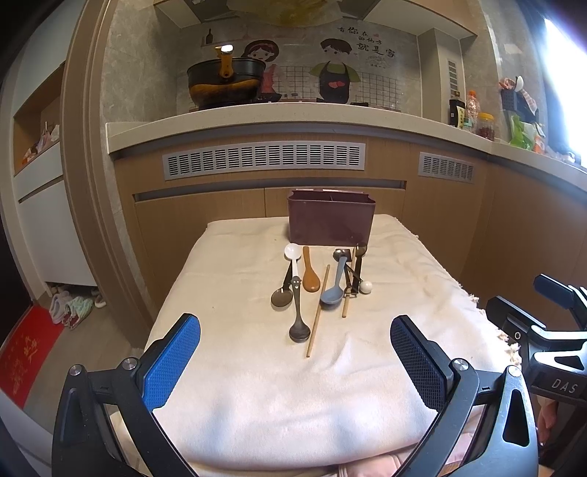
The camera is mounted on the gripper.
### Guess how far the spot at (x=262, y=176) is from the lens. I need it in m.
The spot at (x=262, y=176) sits about 0.601 m away.

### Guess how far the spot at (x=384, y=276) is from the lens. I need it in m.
The spot at (x=384, y=276) sits about 0.392 m away.

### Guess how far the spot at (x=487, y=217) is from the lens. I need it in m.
The spot at (x=487, y=217) sits about 0.649 m away.

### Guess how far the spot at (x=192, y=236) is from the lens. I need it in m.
The spot at (x=192, y=236) sits about 0.668 m away.

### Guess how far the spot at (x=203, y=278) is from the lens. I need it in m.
The spot at (x=203, y=278) sits about 0.391 m away.

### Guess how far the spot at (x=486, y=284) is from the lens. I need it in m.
The spot at (x=486, y=284) sits about 0.669 m away.

